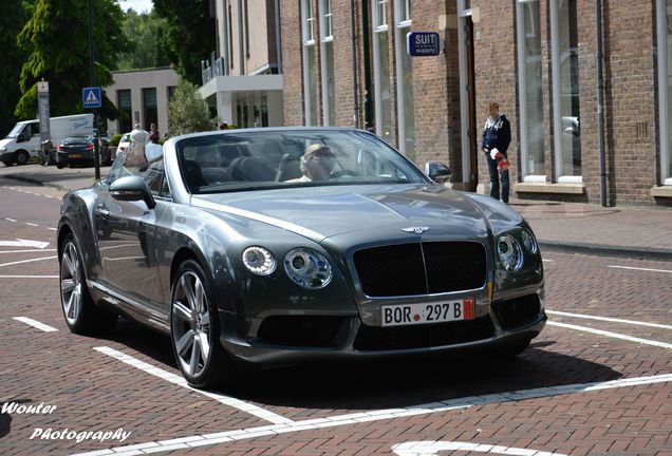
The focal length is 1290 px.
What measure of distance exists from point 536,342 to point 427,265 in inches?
80.1

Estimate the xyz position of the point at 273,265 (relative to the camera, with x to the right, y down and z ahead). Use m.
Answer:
(-0.33, 0.20, 6.76)

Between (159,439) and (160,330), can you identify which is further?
(160,330)

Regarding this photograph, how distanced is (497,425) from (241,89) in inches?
1479

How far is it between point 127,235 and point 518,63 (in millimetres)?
16038

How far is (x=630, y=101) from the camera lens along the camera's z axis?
20.4 metres

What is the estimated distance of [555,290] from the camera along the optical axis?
1166 centimetres

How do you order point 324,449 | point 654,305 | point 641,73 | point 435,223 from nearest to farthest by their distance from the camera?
1. point 324,449
2. point 435,223
3. point 654,305
4. point 641,73

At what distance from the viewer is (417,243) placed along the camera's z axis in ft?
22.5

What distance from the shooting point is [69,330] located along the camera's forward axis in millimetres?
10008

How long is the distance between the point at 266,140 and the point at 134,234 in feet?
3.47

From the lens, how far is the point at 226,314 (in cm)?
689

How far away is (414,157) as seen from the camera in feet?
92.4

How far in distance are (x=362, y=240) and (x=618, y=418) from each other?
5.26 ft

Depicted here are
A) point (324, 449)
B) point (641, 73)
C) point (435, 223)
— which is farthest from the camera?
point (641, 73)

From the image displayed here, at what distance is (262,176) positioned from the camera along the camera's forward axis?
812 cm

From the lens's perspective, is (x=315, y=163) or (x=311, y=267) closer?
(x=311, y=267)

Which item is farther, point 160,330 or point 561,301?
point 561,301

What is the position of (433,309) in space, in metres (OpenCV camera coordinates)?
(0.52, 0.43, 6.81)

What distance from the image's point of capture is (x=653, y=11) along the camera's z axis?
19.7 meters

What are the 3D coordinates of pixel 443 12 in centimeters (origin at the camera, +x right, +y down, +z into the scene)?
(217, -436, 2598)

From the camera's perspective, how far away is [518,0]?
919 inches

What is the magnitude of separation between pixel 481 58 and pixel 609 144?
449 cm
